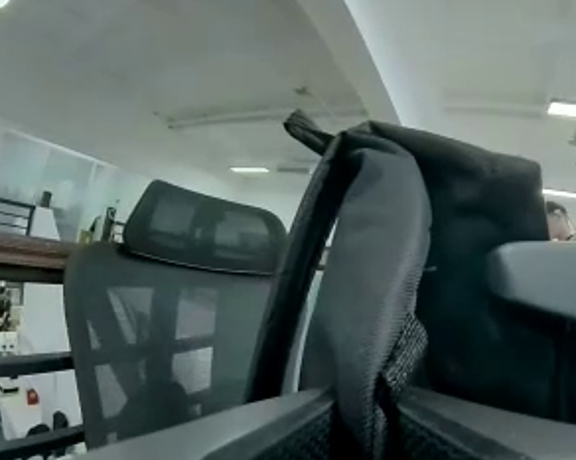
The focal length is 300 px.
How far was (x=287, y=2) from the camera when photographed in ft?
8.574

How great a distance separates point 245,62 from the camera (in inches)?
144.75

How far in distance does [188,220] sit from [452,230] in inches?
22.93

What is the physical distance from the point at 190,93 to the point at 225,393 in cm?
489.7

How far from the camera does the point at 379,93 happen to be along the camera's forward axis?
5.674 feet

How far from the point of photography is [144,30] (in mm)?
3227

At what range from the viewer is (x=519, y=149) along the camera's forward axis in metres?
3.715

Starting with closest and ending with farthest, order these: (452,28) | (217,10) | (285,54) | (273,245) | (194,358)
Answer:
(194,358) < (273,245) < (452,28) < (217,10) < (285,54)

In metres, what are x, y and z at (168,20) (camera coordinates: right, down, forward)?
(-1.452, -2.367, 3.050)

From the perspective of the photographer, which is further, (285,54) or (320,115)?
(320,115)

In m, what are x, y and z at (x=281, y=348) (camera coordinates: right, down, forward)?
(-0.004, 0.048, 0.117)

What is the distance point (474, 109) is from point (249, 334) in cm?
408.7

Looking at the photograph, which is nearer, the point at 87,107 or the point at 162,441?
the point at 162,441

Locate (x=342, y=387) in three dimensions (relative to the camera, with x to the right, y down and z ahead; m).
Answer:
(0.017, 0.054, 0.092)

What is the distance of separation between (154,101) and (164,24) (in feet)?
6.499

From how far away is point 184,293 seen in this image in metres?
0.593

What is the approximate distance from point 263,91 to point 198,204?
13.484 feet

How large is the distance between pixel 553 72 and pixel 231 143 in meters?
5.414

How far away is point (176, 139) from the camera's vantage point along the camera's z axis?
19.366ft

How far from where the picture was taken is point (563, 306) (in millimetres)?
68

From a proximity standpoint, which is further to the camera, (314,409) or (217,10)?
(217,10)

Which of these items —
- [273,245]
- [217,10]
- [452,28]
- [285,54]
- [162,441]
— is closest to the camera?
[162,441]

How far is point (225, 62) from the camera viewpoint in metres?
3.717
